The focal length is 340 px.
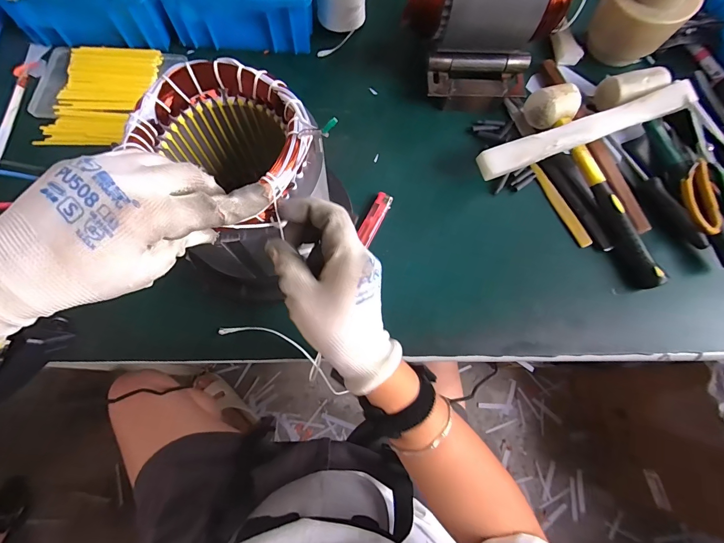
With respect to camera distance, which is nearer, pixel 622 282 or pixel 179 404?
pixel 622 282

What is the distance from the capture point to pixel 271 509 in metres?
0.387

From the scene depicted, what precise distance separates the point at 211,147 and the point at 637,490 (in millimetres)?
1383

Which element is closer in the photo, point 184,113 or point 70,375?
point 184,113

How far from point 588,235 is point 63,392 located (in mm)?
1391

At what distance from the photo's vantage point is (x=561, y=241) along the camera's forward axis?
439mm

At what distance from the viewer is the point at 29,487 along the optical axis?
0.994 m

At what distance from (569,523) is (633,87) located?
1.198m

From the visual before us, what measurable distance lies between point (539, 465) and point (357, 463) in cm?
90.4

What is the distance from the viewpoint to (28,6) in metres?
0.425

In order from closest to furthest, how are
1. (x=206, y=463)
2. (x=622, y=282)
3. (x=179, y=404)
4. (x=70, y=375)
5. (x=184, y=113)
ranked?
(x=184, y=113)
(x=622, y=282)
(x=206, y=463)
(x=179, y=404)
(x=70, y=375)

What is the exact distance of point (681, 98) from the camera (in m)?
0.449

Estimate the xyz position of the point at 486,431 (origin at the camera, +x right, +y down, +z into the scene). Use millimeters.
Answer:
(390, 503, 1081)

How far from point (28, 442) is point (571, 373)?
163.5 cm

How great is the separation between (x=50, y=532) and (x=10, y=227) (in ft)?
4.331

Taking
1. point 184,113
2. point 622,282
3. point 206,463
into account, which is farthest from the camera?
point 206,463

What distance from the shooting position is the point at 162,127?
286 millimetres

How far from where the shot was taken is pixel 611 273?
424 millimetres

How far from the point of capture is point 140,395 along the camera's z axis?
620 millimetres

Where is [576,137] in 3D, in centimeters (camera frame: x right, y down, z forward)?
(26.8, -16.8, 43.1)

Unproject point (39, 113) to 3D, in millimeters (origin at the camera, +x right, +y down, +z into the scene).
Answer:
(-424, -208, 454)

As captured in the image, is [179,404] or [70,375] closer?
[179,404]

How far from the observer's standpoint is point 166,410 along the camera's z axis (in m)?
0.641
